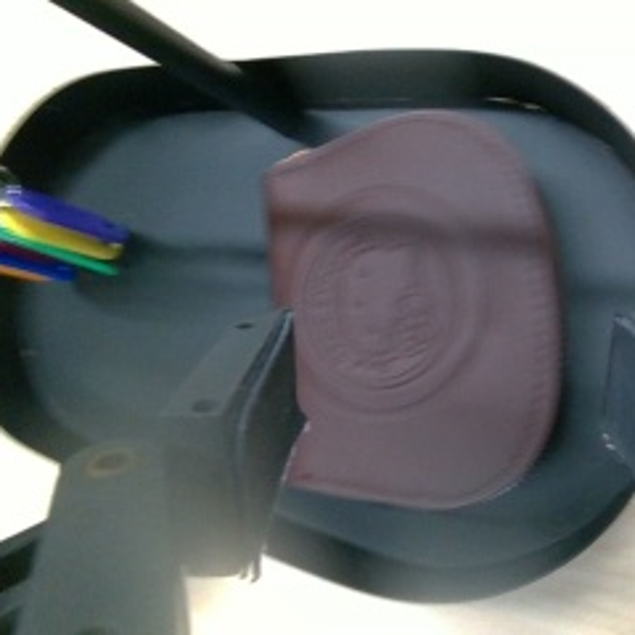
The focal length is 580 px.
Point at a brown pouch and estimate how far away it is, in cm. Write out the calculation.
Pixel: (416, 271)
Opposite edges: (400, 116), (434, 506)
Size in the image = √((434 - 400)² + (506 - 116)²) = 391 px
Real size ≈ 11.6 cm
Distance = focal length × real size / size in the image = 580 × 11.6 / 391 = 17.2 cm
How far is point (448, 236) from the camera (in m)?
0.169
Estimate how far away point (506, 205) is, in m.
0.162
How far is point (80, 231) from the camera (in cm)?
22.2
